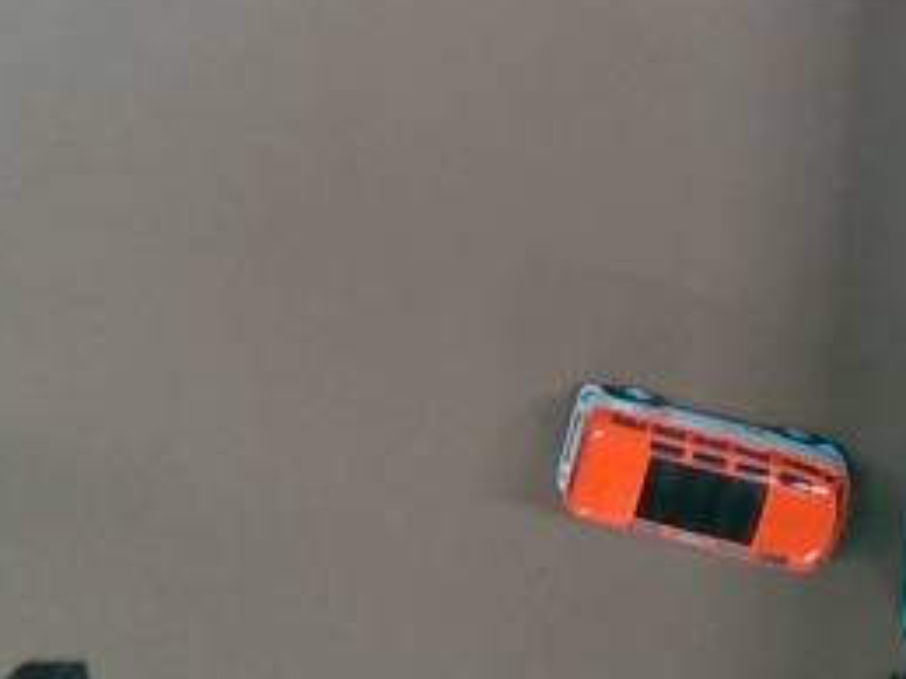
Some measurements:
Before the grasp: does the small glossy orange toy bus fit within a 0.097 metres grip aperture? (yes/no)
Yes.
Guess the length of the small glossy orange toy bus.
0.119 metres.
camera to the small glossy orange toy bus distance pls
0.555 metres.
